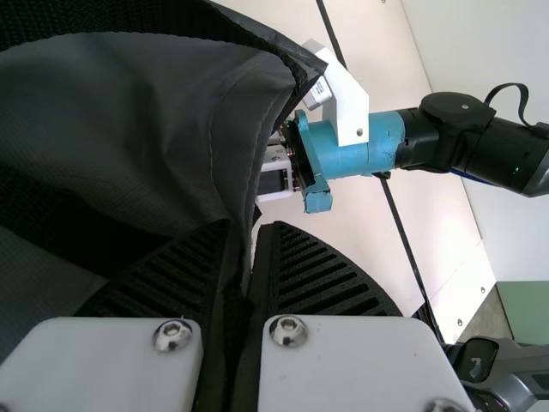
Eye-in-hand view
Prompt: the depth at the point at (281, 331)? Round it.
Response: Around 3 in.

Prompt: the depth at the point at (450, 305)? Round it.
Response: Around 25 in.

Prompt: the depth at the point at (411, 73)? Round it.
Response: Around 28 in.

